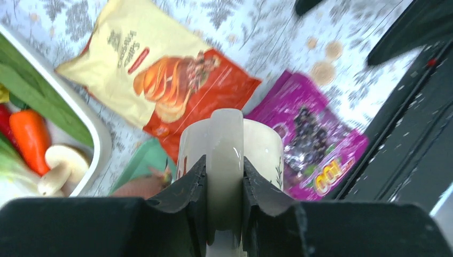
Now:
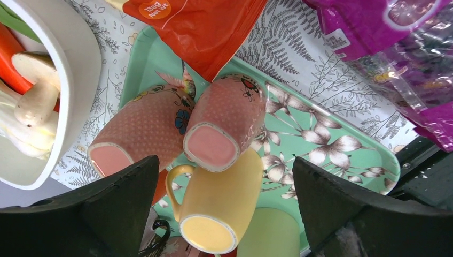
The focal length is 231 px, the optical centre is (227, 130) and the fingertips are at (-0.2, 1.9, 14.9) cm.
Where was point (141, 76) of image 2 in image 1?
[135, 168]
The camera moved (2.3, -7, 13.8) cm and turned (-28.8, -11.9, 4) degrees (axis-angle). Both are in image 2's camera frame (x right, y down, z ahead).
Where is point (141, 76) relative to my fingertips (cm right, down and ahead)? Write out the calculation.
In image 1: (135, 168)
Lens distortion: small
With the camera's turn undone = (135, 168) rotated by (28.8, 11.9, -4) degrees = (184, 54)
Shift in x = 184 - 141 = 43 px
Pixels from centre = 184 - 227 = -43 px
Depth = (focal length * move right - pixels from centre * move ahead) / shift = (231 * 2.3 - (-43) * 13.8) / 43 = (531.3 - (-593.4)) / 43 = 1124.7 / 43 = 26.2 cm
Right of the camera = (x - centre x) * depth / focal length = (141 - 227) * 26.2 / 231 = -9.8 cm
Down from the camera = (y - centre y) * depth / focal length = (76 - 130) * 26.2 / 231 = -6.1 cm
Offset = (right, down, depth) - fingertips = (-9.8, -6.1, 26.2) - (-0.2, 1.9, 14.9) = (-9.6, -8.0, 11.3) cm
Between the fingers? no
